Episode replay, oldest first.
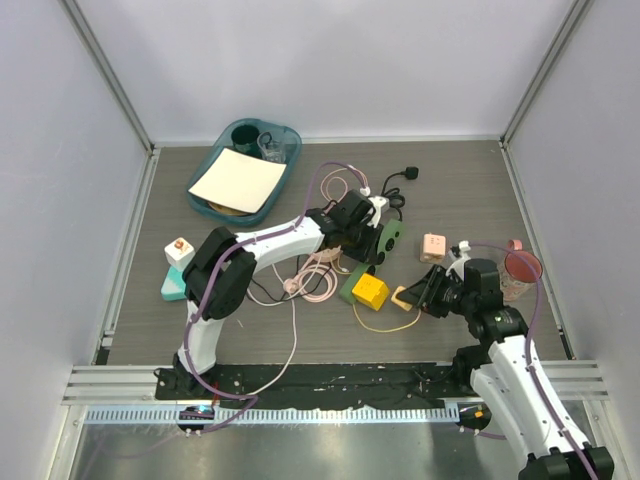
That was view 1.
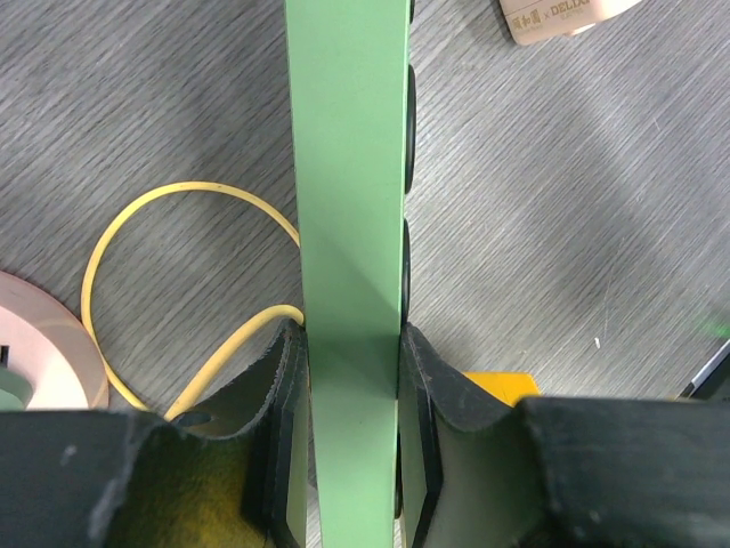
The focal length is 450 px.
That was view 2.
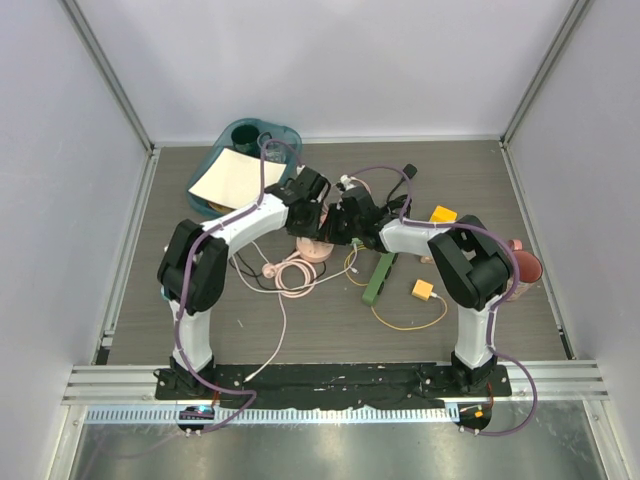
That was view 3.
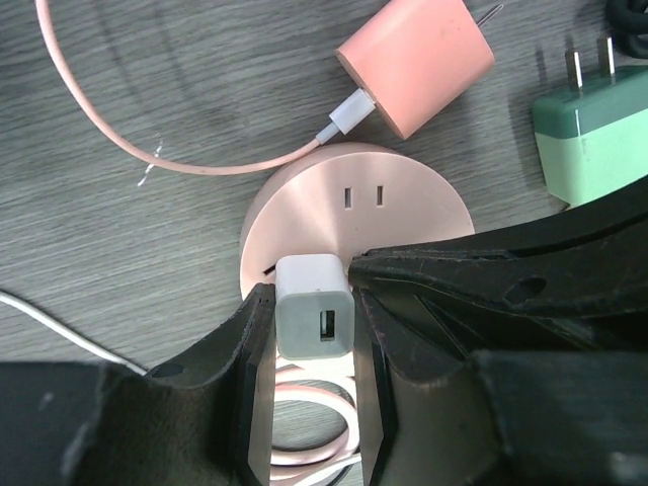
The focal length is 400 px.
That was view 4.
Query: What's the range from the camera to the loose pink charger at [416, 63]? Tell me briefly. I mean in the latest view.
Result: I'd estimate 0.138 meters.
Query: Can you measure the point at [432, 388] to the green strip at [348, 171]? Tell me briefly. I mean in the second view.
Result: About 0.056 meters, straight-line.
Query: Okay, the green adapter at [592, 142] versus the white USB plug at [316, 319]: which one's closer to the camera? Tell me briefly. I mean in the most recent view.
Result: The white USB plug is in front.
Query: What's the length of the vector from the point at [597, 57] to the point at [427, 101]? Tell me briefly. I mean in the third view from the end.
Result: Somewhere around 0.096 meters.
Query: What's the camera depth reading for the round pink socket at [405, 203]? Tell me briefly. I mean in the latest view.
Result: That's 0.154 meters.
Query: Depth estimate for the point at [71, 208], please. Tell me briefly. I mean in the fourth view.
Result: It's roughly 0.180 meters from the lens.
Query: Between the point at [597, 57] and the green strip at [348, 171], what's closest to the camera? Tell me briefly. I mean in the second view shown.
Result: The green strip at [348, 171], I think.
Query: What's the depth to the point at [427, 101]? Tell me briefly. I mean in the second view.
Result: It's roughly 0.191 meters from the lens.
